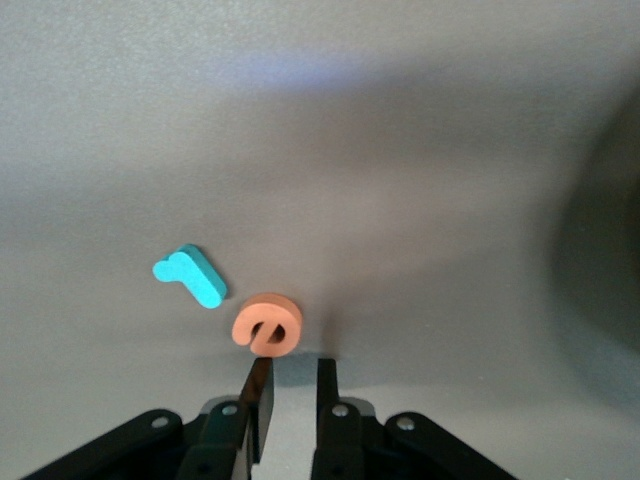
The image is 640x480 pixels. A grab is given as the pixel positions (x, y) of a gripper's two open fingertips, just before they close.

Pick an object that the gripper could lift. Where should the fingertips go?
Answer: [[155, 299], [234, 252]]

